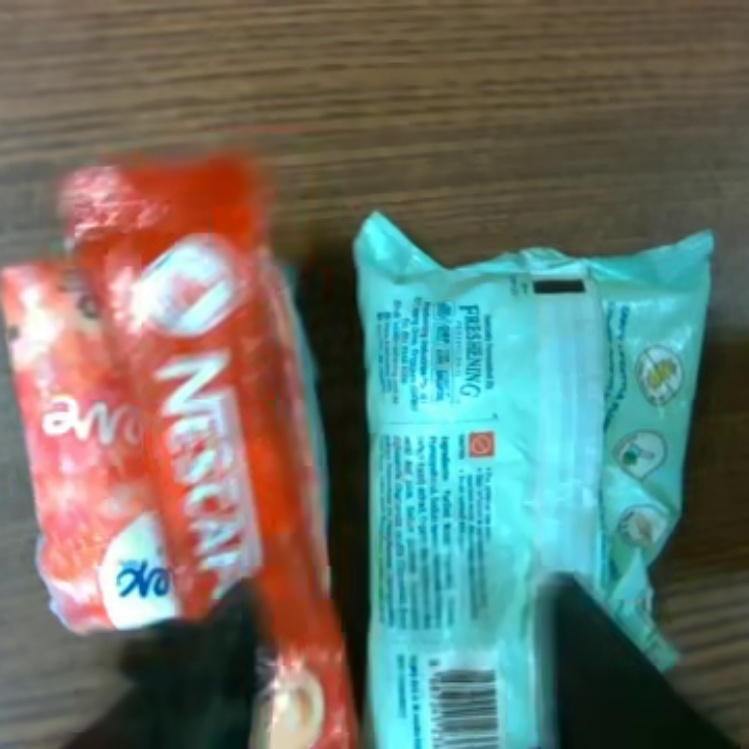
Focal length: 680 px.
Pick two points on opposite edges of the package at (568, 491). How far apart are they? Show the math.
True size: about 7.0 cm
Edges: (370, 480), (680, 498)
Size in pixels = sqrt((680 - 370)^2 + (498 - 480)^2) = 311 px
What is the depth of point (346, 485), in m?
0.164
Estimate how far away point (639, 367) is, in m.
0.144
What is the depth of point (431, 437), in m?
0.136
